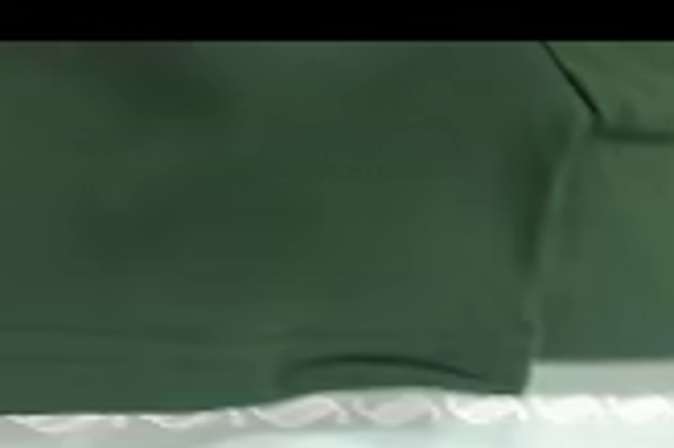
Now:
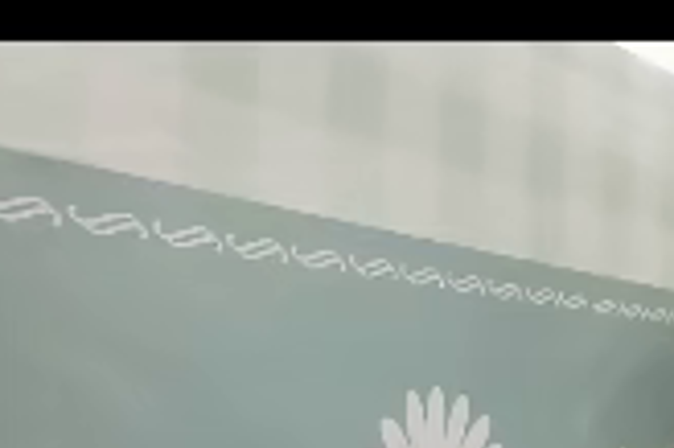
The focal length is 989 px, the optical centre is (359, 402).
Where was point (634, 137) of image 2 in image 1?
out of view
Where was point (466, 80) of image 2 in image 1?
out of view
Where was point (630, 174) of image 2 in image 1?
out of view
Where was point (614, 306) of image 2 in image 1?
out of view
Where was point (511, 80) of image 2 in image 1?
out of view
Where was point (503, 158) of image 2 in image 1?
out of view
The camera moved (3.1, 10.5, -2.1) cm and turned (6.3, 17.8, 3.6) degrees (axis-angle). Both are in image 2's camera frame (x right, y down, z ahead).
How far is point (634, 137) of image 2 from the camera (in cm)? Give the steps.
Same point in image 1: out of view, so can't triangulate
Estimated depth ≈ 63.0 cm
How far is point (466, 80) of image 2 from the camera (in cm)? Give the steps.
Same point in image 1: out of view, so can't triangulate
Estimated depth ≈ 50.4 cm
